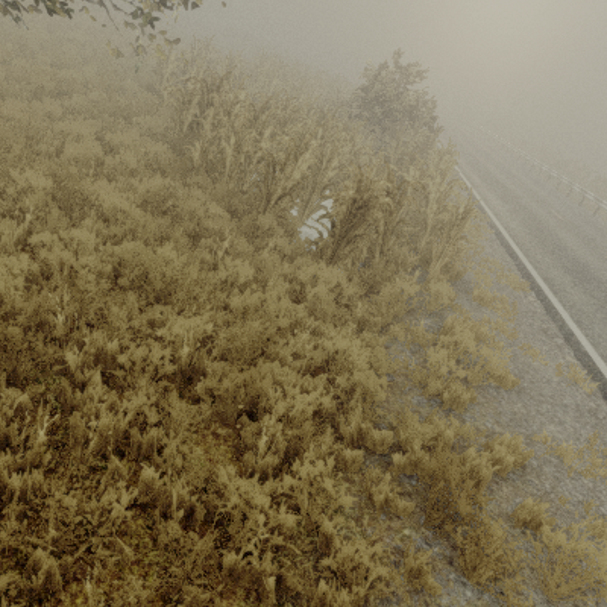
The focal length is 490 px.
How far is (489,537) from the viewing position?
3552 mm

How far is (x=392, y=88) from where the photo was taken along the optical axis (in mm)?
16924

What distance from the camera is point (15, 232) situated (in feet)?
17.3

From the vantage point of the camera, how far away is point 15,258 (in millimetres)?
4643

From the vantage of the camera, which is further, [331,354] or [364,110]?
[364,110]

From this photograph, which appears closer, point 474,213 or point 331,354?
point 331,354

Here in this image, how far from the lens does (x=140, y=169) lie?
327 inches

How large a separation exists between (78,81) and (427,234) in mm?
9131

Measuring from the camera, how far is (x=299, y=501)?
364 cm

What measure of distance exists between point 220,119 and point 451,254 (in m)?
5.20

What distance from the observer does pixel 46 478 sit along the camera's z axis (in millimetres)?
3397

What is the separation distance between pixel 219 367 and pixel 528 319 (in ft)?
22.2

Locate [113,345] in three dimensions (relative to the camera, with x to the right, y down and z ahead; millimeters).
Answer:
(-1738, 382, 4317)

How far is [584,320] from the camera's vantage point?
31.6 ft

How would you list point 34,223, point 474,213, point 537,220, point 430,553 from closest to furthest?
point 430,553 < point 34,223 < point 474,213 < point 537,220

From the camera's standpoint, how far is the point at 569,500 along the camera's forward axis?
16.5 ft

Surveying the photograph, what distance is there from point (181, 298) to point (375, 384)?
227 cm

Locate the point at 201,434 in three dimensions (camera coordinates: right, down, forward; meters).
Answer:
(-0.92, 1.17, 4.27)

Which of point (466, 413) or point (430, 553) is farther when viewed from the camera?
point (466, 413)

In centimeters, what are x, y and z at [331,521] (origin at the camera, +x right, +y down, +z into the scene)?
(22, 177, 393)

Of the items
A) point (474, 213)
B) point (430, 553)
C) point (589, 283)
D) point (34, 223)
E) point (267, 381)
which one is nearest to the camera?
point (430, 553)

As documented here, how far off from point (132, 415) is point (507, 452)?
3.56m

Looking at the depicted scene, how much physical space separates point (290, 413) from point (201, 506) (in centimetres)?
117
